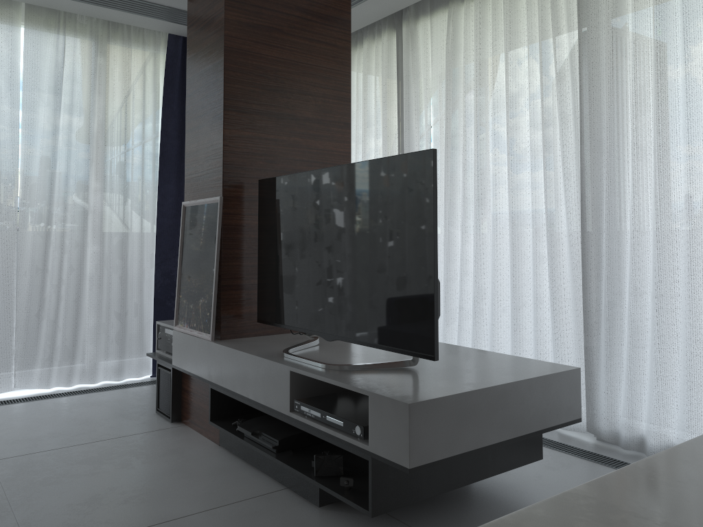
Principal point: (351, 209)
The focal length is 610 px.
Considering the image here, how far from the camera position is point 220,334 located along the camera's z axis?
296 cm

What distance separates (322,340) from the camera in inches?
116

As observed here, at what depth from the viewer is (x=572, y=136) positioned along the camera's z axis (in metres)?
3.16

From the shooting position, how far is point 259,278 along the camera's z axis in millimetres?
2972

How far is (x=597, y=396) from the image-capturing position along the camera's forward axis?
9.69 ft

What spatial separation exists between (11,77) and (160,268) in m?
1.62

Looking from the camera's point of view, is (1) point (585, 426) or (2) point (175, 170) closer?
(1) point (585, 426)

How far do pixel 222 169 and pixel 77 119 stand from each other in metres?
1.82

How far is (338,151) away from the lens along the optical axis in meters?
3.42

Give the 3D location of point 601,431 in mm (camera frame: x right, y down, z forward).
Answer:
(1204, 1075, 2926)

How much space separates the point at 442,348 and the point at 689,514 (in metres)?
2.27

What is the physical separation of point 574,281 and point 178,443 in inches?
84.0

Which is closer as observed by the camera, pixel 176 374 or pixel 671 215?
pixel 671 215

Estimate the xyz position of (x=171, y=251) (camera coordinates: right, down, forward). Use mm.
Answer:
(-1344, 314, 4524)

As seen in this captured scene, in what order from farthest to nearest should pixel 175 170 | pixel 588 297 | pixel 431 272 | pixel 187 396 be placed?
pixel 175 170
pixel 187 396
pixel 588 297
pixel 431 272

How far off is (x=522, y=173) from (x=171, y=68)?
274cm

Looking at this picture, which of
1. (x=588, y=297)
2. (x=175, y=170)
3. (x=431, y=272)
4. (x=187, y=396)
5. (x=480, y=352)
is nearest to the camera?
(x=431, y=272)

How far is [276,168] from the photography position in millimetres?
3181

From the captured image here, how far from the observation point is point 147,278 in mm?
4469

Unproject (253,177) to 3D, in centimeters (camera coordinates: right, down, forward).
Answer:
(-50, -16, 310)

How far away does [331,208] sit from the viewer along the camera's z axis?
98.1 inches

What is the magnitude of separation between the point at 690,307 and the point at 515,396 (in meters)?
1.07
